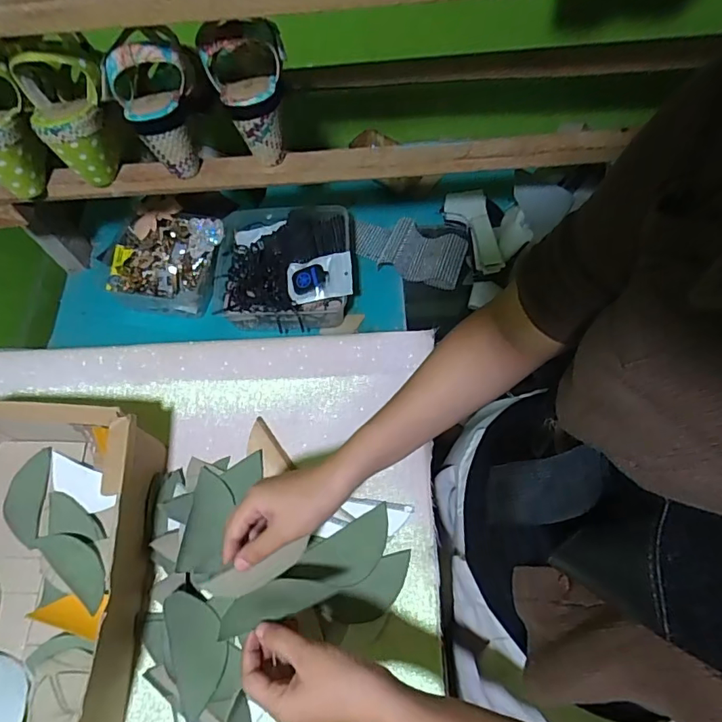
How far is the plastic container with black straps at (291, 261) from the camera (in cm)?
76.3
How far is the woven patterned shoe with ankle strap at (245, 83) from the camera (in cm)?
51.7
